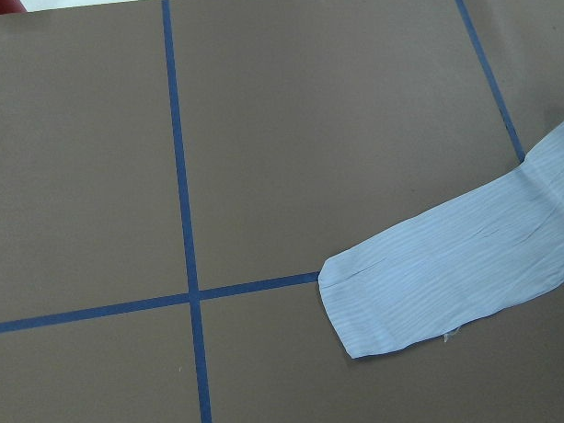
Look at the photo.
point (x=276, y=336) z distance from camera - 43.3 cm
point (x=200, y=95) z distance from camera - 52.5 cm
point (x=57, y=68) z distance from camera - 53.0 cm
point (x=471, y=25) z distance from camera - 57.9 cm
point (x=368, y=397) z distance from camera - 41.7 cm
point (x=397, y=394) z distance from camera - 41.9 cm
